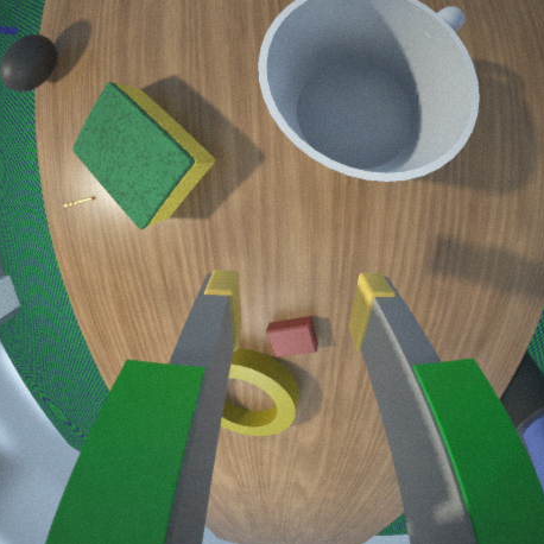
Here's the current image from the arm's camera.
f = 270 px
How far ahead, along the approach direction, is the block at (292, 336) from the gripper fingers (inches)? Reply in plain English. Ignoring sideways offset, the block at (292, 336) is ahead of the fingertips along the approach axis by 3.0 inches.
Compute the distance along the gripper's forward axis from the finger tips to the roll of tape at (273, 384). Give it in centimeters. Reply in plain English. The along-axis distance from the fingertips to the roll of tape at (273, 384) works out to 6.6 centimeters.
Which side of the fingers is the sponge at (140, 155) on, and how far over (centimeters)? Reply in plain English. I need to move sideways to line up with the sponge at (140, 155), and the move is 9.8 centimeters to the left.
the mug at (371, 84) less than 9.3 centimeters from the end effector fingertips No.
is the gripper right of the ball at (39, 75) Yes.
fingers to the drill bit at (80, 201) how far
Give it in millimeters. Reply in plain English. The straight-line distance between the gripper tips and the drill bit at (80, 201) is 248 millimeters.
